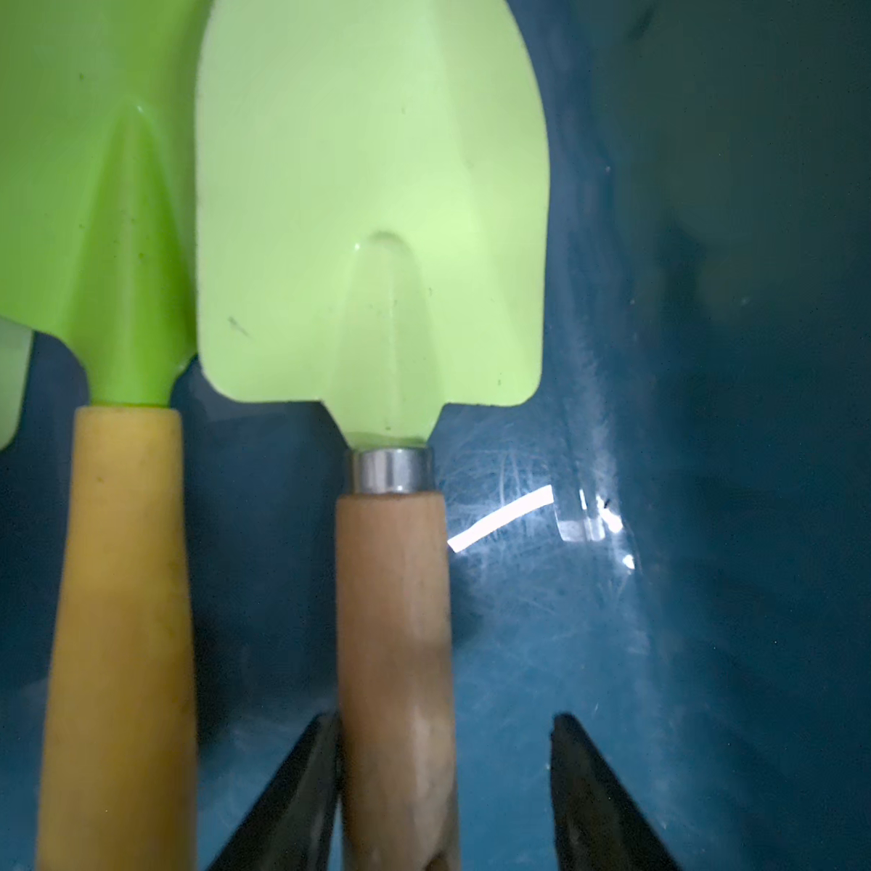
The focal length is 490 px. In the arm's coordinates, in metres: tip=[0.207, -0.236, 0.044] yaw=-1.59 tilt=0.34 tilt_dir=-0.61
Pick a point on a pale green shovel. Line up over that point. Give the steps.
Pale green shovel: pixel (371, 225)
Going straight down, the gripper lands at: (453, 698)
Gap right in the picture ≈ -0.013 m
Gap up in the picture ≈ 0.085 m
Picture right, in the arm's axes = (cos(yaw), sin(yaw)) = (cos(-1.59), sin(-1.59)) = (-0.019, -1.000)
Picture up, in the arm's axes = (-sin(yaw), cos(yaw)) = (1.000, -0.019)
Move = gap right × picture right + gap up × picture up = -0.013 × (-0.019, -1.000) + 0.085 × (1.000, -0.019) = (0.085, 0.011) m
New position = tip + move = (0.207, -0.236) + (0.085, 0.011) = (0.292, -0.225) m
Distance to move = √(0.085² + 0.011²) = 0.086 m
Lined up before moving (within 0.02 m)? 0.086 ≥ 0.02, so no
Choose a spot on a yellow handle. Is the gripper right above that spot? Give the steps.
Yellow handle: pixel (123, 625)
Going straight down, the gripper lands at: (453, 698)
Gap right in the picture ≈ -0.057 m
Gap up in the picture ≈ 0.020 m
Picture right, in the arm's axes = (cos(yaw), sin(yaw)) = (cos(-1.59), sin(-1.59)) = (-0.019, -1.000)
Picture up, in the arm's axes = (-sin(yaw), cos(yaw)) = (1.000, -0.019)
Move = gap right × picture right + gap up × picture up = -0.057 × (-0.019, -1.000) + 0.020 × (1.000, -0.019) = (0.021, 0.057) m
New position = tip + move = (0.207, -0.236) + (0.021, 0.057) = (0.228, -0.179) m
Distance to move = √(0.021² + 0.057²) = 0.061 m
Lined up (within 0.02 m)? 0.061 ≥ 0.02, so no
